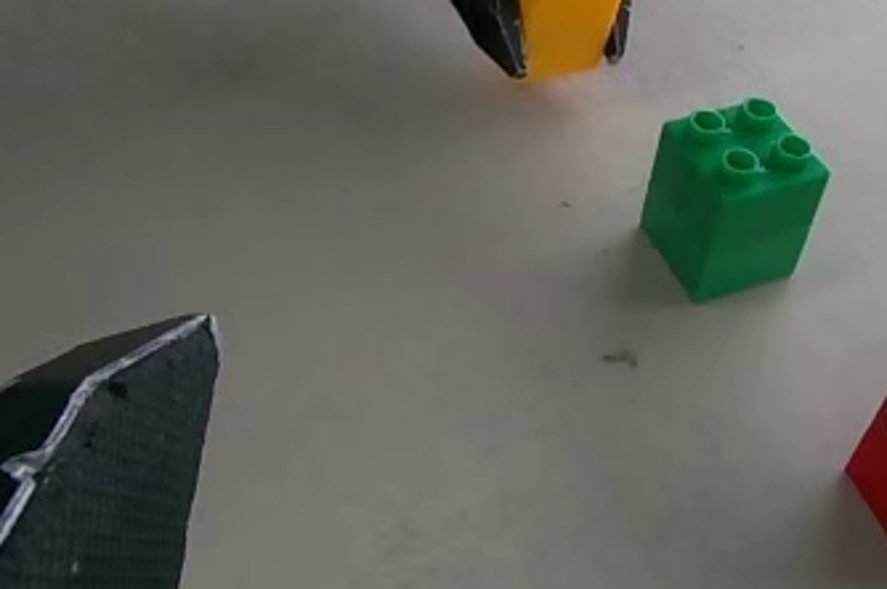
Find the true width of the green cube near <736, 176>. around 4.8 cm
